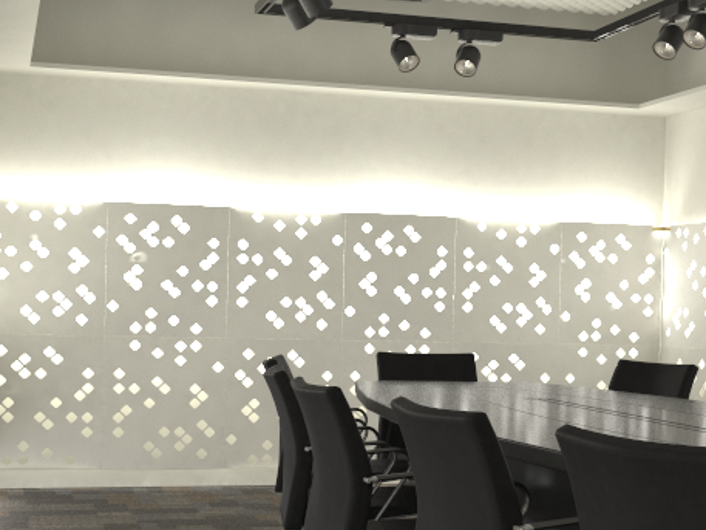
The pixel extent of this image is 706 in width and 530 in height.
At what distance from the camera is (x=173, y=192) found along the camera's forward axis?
22.7 ft

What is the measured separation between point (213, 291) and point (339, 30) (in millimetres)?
1517

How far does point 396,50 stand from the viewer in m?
5.49

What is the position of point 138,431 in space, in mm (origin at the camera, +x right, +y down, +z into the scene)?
(-1051, 818, 6701)

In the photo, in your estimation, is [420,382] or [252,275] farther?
[252,275]

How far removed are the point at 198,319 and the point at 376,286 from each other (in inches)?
36.5

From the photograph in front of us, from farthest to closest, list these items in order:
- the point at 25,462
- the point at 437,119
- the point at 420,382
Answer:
the point at 437,119 > the point at 25,462 > the point at 420,382

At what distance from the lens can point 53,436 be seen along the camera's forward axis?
261 inches

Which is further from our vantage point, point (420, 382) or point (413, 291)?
point (413, 291)

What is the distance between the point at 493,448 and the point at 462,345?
4.64 m

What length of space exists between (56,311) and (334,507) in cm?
380

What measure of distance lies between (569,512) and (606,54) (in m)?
4.63

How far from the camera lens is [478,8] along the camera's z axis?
7.35 meters

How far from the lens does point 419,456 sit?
9.06ft

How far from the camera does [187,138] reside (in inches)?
273

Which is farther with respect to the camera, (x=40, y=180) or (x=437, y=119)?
(x=437, y=119)

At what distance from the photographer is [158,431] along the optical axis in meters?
6.72

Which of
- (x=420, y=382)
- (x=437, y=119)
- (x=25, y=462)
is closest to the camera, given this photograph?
(x=420, y=382)

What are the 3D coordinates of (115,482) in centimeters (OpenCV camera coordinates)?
(-119, 109, 682)

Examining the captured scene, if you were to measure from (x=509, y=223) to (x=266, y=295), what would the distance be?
53.6 inches

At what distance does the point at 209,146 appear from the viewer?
6972 millimetres

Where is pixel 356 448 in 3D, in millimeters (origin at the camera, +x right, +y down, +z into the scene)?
(7, 427, 3162)

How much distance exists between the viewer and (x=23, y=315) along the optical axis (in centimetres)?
657
